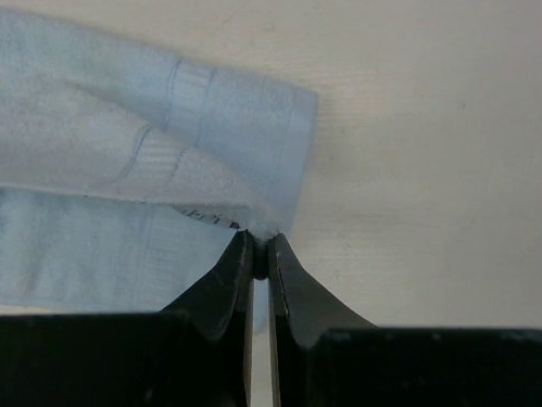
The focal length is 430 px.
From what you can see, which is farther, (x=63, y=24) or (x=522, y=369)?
(x=63, y=24)

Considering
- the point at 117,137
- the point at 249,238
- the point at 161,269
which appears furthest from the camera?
the point at 161,269

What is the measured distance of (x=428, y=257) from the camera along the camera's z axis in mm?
262

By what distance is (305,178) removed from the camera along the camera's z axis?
0.26 meters

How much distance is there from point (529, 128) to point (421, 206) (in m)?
0.08

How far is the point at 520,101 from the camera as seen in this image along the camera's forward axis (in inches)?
10.07

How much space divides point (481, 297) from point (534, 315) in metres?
0.04

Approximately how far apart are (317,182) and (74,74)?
157mm

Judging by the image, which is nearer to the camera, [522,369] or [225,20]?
[522,369]

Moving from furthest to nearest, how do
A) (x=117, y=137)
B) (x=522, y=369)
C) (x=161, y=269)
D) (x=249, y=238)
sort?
(x=161, y=269)
(x=117, y=137)
(x=249, y=238)
(x=522, y=369)

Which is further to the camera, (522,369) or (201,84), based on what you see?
(201,84)

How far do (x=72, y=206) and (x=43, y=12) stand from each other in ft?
0.39

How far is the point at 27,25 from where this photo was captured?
24.4cm

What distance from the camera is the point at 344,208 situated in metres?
0.26

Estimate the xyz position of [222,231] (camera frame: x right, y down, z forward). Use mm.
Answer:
(-30, 17, 262)

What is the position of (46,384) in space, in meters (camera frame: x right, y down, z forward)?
(-0.016, 0.013, 0.031)

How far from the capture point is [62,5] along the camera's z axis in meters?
0.25

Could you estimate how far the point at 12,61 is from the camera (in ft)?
0.80

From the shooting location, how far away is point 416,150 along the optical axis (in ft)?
0.84

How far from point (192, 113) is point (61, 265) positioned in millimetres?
125

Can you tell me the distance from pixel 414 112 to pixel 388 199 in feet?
0.18

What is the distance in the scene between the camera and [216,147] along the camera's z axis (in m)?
0.25

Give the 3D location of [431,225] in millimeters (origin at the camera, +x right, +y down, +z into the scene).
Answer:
(97, 13, 261)
